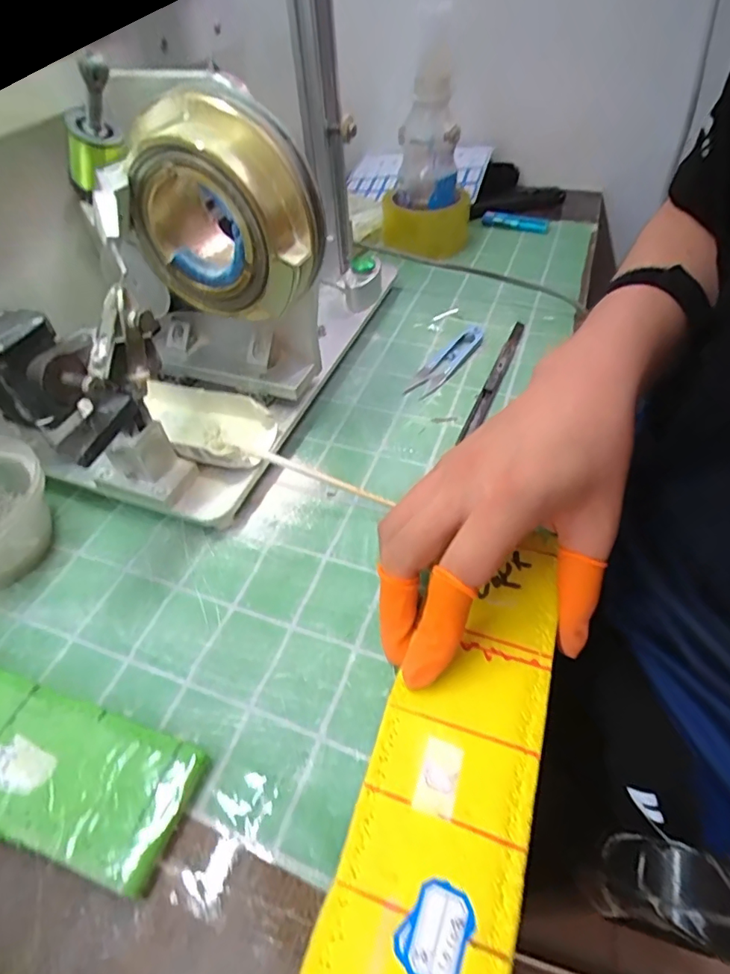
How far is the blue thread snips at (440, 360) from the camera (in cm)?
43.8
